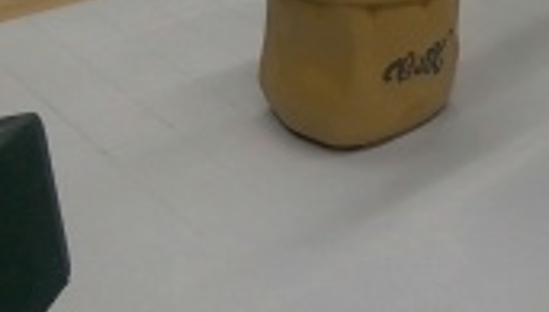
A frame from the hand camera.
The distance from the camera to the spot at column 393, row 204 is 9.8 in.
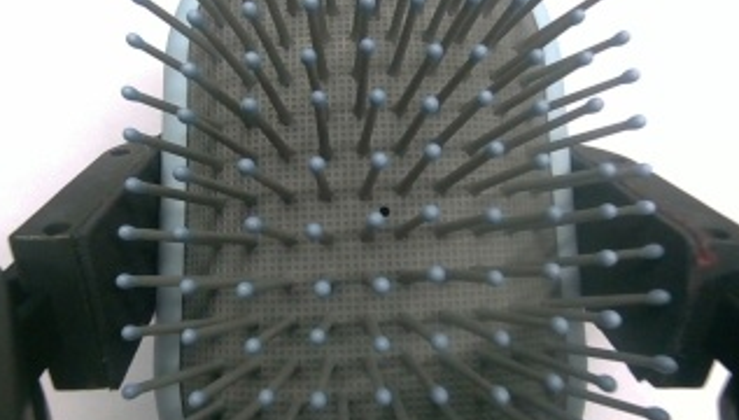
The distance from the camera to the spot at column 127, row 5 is 6.0 in.
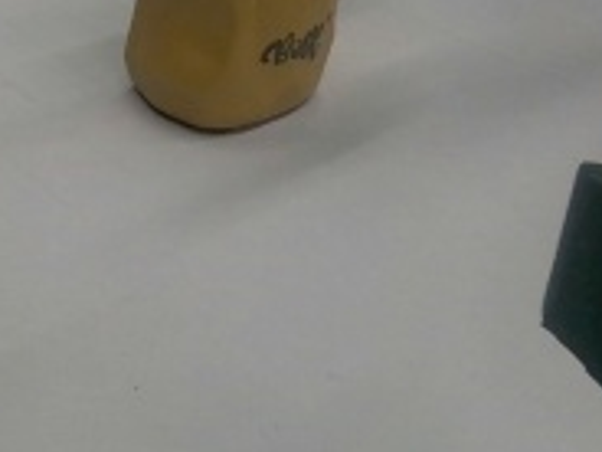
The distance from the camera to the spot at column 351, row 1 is 16.1 in.
